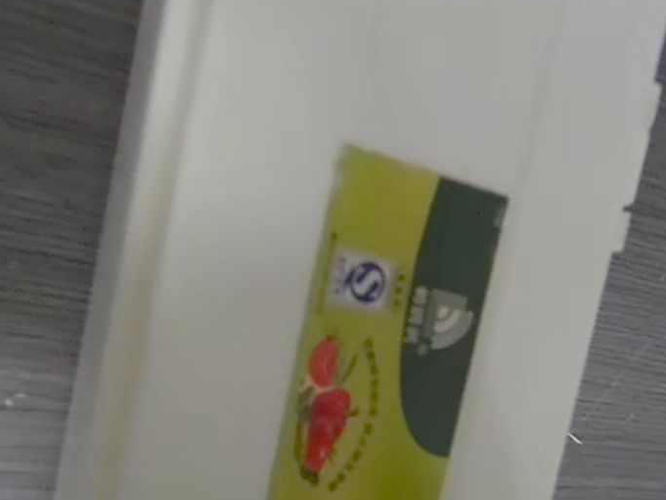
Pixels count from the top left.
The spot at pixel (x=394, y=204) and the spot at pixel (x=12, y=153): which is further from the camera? The spot at pixel (x=12, y=153)
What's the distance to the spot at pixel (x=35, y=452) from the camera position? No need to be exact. 6 in
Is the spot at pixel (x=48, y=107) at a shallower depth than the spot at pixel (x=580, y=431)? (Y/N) Y
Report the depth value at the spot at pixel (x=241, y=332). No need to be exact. 4 in
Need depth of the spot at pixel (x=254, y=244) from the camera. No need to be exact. 4 in
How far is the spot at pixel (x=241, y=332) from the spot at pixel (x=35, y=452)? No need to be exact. 3 in
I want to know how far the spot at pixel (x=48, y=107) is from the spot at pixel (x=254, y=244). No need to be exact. 3 in
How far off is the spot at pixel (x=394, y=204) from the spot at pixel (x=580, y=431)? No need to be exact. 6 in
